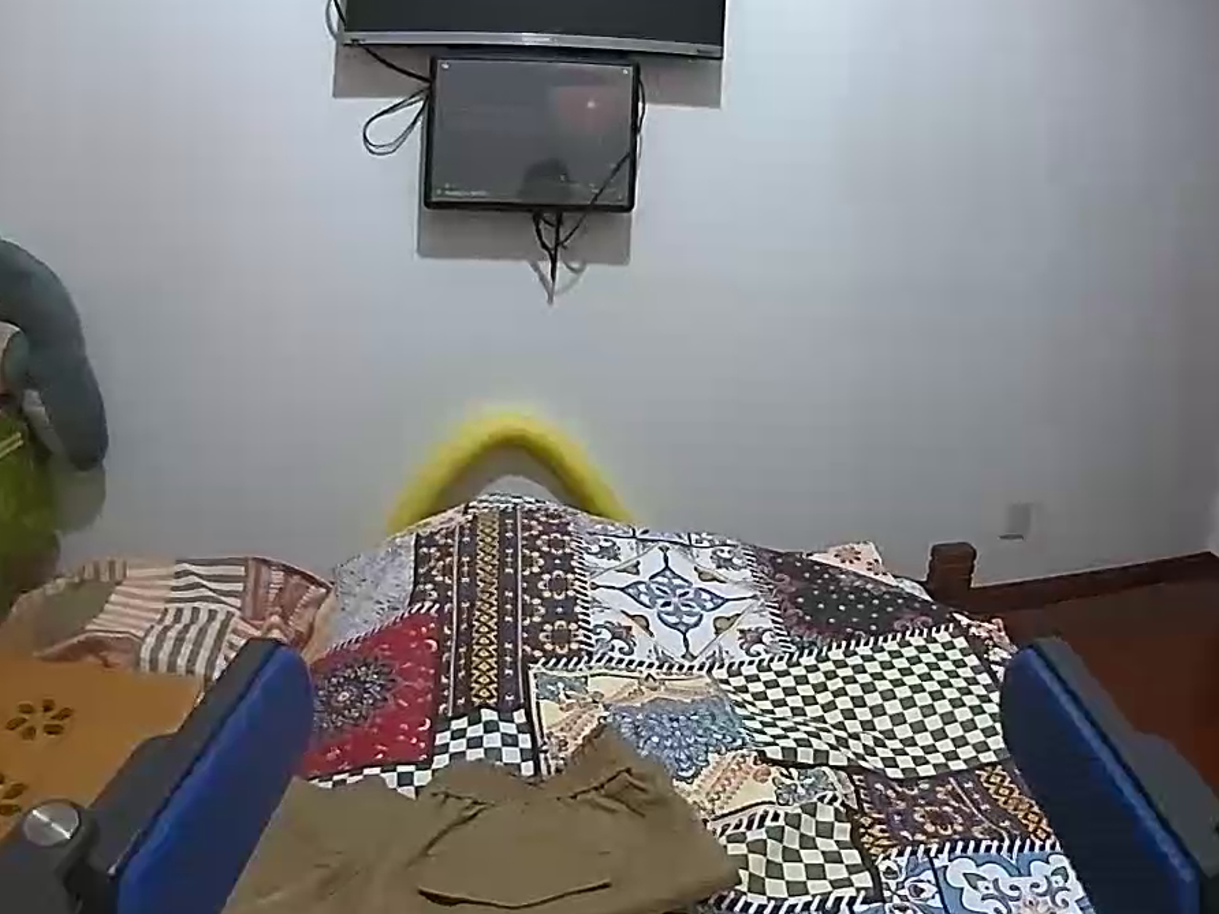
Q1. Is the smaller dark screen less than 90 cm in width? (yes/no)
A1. Yes

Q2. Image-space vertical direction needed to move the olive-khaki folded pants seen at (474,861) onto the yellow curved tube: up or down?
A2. up

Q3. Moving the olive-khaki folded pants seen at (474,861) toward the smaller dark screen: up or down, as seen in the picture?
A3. up

